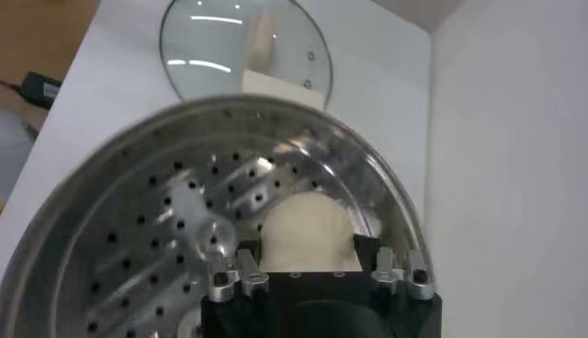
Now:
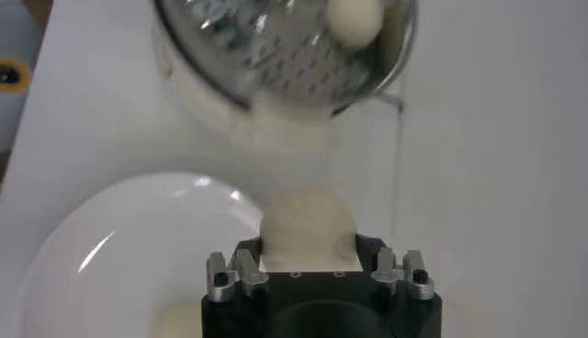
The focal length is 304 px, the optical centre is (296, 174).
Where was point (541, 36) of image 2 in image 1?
out of view
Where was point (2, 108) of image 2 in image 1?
out of view
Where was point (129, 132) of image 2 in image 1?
out of view
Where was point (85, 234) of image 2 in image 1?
out of view
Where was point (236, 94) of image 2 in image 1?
out of view
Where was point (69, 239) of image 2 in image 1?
out of view
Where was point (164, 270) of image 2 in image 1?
out of view
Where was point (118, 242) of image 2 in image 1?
out of view
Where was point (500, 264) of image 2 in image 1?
out of view
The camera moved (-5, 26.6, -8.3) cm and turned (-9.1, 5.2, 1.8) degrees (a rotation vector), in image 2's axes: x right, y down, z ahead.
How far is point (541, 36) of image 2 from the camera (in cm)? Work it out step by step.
In image 1: out of view, so can't triangulate
Depth by eye ~ 92.7 cm
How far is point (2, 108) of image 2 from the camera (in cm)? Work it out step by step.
In image 1: out of view, so can't triangulate
Depth by eye ~ 74.0 cm
